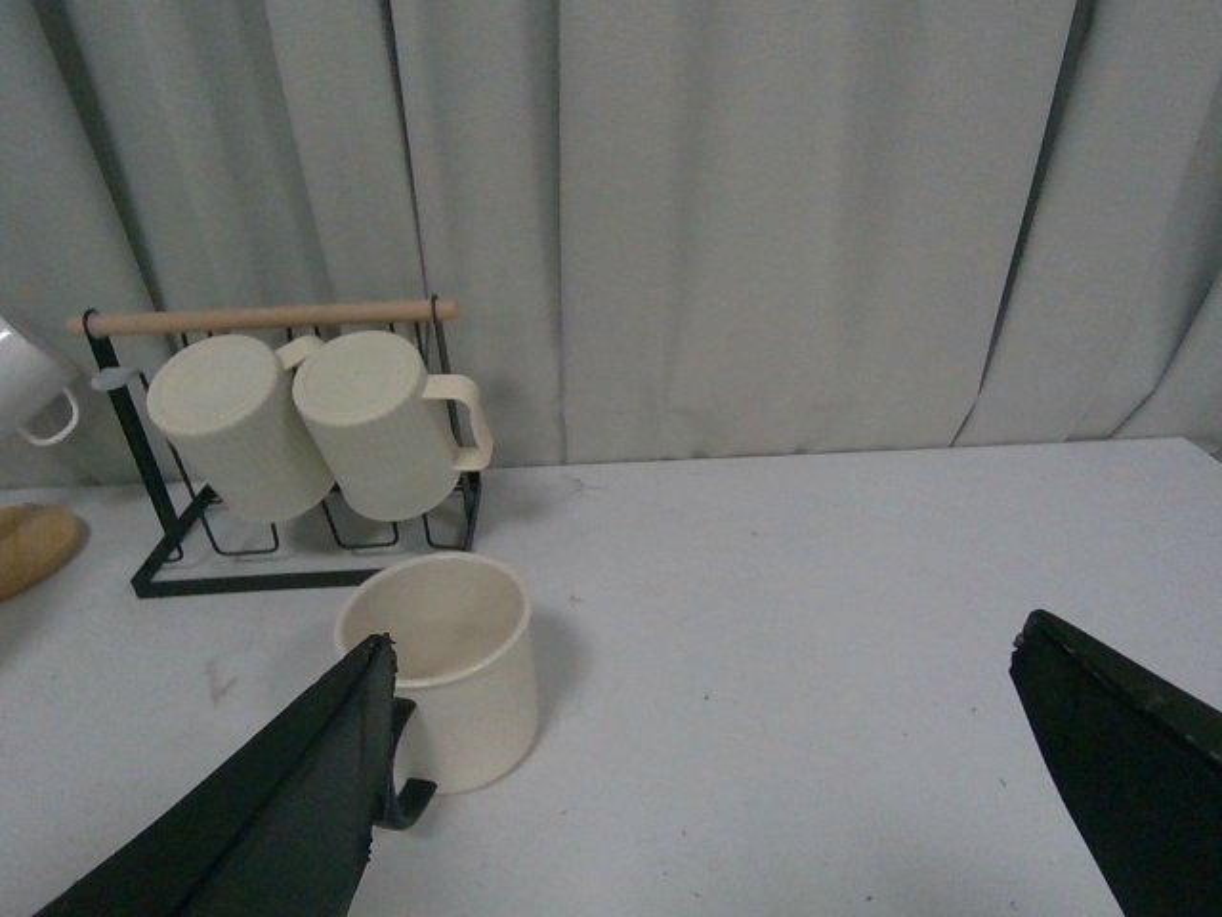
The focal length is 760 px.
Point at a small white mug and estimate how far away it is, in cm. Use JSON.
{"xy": [367, 396], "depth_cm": 42.7}
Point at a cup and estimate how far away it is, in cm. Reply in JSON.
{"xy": [451, 610], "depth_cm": 42.8}
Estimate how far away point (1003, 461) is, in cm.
65.4
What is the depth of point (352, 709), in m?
0.084
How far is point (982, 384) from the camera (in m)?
0.624
